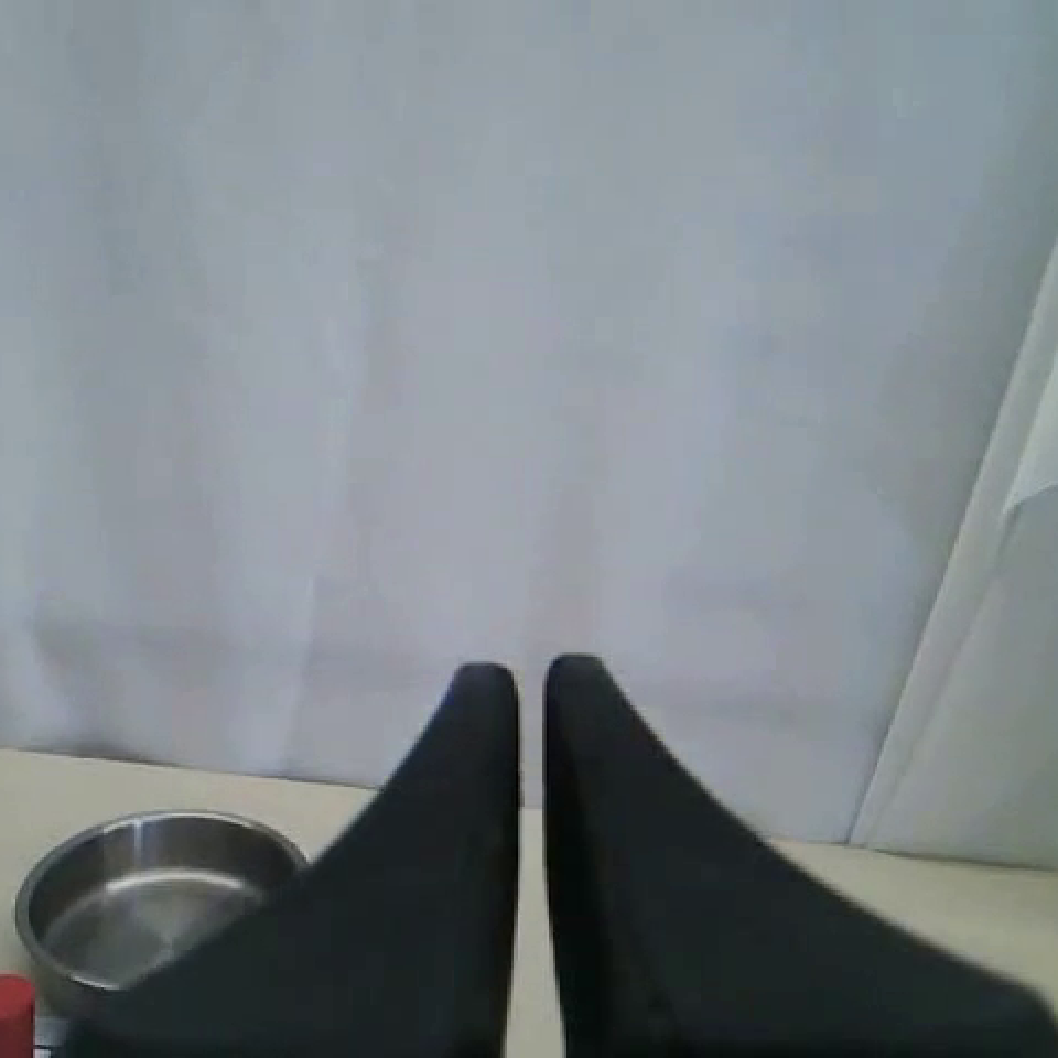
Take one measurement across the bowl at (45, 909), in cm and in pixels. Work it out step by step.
Actual size ≈ 17.5 cm
Edges: (29, 956), (251, 820)
Size in the image = √((251 - 29)² + (956 - 820)²) = 260 px
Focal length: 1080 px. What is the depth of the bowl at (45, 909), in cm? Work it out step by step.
Depth = focal length · actual size / size in the image = 1080 · 17.5 / 260 = 72.7 cm
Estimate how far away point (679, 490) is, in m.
0.826
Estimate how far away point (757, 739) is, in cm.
88.5
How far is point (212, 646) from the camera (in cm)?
88.8
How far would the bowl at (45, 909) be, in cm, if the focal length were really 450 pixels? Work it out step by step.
Depth = focal length · actual size / size in the image = 450 · 17.5 / 260 = 30.3 cm
